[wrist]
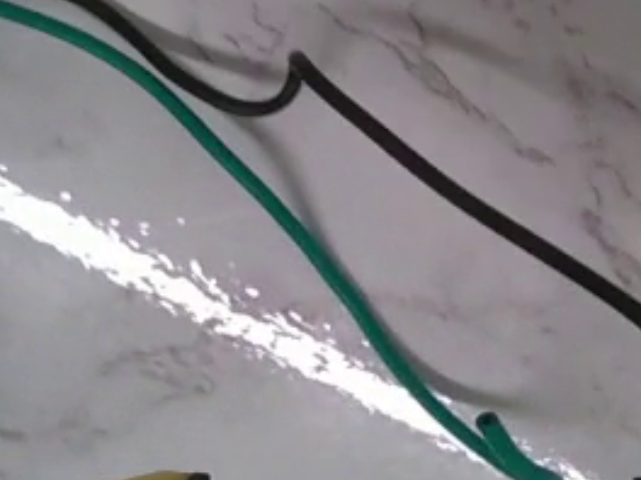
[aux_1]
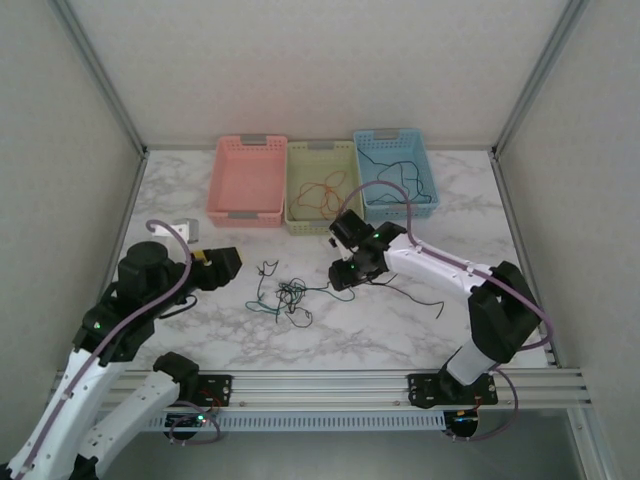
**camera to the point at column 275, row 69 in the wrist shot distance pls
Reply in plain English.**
The point at column 275, row 69 in the wrist shot sits 16.5 centimetres from the camera.

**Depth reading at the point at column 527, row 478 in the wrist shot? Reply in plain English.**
By my estimate, the point at column 527, row 478 in the wrist shot is 17.4 centimetres from the camera.

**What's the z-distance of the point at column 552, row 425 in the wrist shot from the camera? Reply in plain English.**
The z-distance from the camera to the point at column 552, row 425 in the wrist shot is 17.1 centimetres.

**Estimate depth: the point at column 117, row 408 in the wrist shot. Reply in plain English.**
The point at column 117, row 408 in the wrist shot lies at roughly 19.1 centimetres from the camera.

